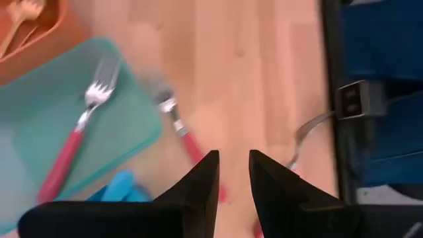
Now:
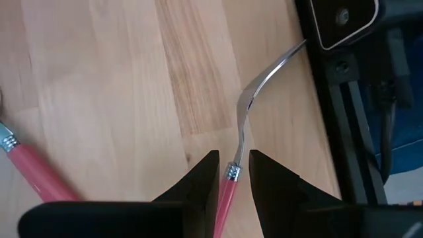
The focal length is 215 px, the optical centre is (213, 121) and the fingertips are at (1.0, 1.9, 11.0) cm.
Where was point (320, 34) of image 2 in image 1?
[340, 111]
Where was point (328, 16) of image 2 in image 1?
[345, 105]
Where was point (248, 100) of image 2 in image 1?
[300, 135]
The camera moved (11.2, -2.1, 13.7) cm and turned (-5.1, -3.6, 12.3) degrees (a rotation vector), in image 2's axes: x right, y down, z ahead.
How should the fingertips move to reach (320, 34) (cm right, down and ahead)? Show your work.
Match in image 1: (340, 111)
Lens distortion: small, but there's too little parallax to triangulate reliably
Depth by eye: about 13.1 cm
Right of the camera = (x - centre x) * depth / focal length = (320 - 213) * 13.1 / 215 = 6.5 cm
Down from the camera = (y - centre y) * depth / focal length = (34 - 121) * 13.1 / 215 = -5.3 cm
From the fingertips = (right, down, depth) - fingertips = (6.5, -5.3, 13.1) - (1.0, 1.9, 11.0) = (5.5, -7.2, 2.1) cm
Would the fingertips close on that exact spot? no
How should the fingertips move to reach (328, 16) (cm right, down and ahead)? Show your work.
Match in image 1: (345, 105)
Lens distortion: small
With the camera's turn undone = (345, 105) rotated by (5.1, 3.6, -12.3) degrees = (358, 54)
Parallax in y = 54 - 16 = 38 px
Pixels from centre = 54 - 121 = -67 px
Depth = (focal length * move down - pixels from centre * move ahead) / parallax = (215 * (-2.1) - (-67) * 13.7) / 38 = (-451.5 - (-917.9)) / 38 = 466.4 / 38 = 12.3 cm
Right of the camera: about 6.7 cm
Down from the camera: about -6.1 cm
From the fingertips = (right, down, depth) - fingertips = (6.7, -6.1, 12.3) - (1.0, 1.9, 11.0) = (5.7, -8.0, 1.3) cm
Would the fingertips close on that exact spot? no
